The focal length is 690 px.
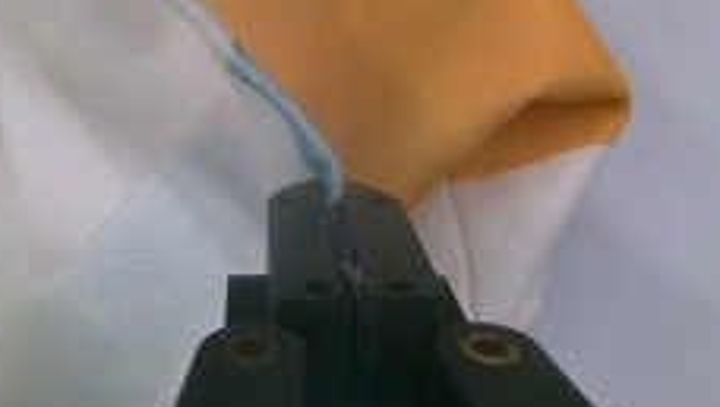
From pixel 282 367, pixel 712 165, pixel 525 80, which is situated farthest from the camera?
pixel 712 165

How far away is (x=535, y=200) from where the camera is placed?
0.148 m

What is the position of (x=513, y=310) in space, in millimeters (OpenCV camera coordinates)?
(30, 21, 143)

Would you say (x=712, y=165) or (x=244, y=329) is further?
(x=712, y=165)

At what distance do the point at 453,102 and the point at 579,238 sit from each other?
2.53 inches

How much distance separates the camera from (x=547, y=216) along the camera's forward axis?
148 mm

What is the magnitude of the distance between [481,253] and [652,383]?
56 millimetres

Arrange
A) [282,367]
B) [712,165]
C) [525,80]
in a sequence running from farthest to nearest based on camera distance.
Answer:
[712,165] → [525,80] → [282,367]

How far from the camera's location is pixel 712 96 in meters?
0.193

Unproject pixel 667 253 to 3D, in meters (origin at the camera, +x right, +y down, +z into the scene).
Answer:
(0.074, 0.012, 0.179)

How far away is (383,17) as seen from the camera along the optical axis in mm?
149

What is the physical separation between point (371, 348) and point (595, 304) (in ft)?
0.363

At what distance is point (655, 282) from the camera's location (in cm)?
17.7

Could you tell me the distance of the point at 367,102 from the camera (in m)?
0.145

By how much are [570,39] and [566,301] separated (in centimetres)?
6.7

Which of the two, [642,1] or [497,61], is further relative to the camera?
[642,1]

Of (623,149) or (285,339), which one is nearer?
(285,339)

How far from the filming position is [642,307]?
0.572ft

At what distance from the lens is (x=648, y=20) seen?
0.200m

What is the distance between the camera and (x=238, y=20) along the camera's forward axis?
167 millimetres

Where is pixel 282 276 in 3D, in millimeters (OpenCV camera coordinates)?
(-10, 9, 82)

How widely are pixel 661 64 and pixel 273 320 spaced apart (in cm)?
15.6
